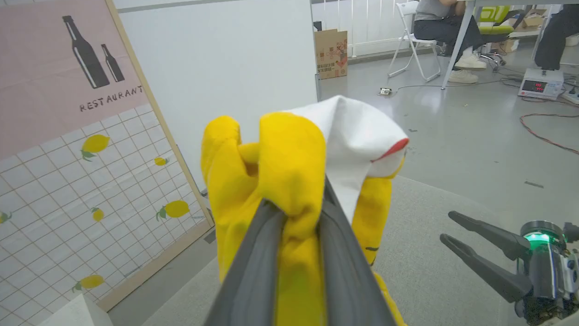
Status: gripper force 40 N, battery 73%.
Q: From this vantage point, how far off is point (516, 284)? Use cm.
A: 20.7 cm
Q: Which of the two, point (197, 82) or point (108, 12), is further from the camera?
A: point (197, 82)
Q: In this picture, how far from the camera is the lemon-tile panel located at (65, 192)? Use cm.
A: 61.0 cm
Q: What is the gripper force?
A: 40 N.
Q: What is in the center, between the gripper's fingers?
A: It is a piece of yellow and white cloth.
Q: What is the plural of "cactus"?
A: The plural of "cactus" is "cacti" or "cactuses".
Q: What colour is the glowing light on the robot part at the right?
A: Green.
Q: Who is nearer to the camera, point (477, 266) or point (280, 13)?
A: point (477, 266)
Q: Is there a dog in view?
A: No, there isn't.
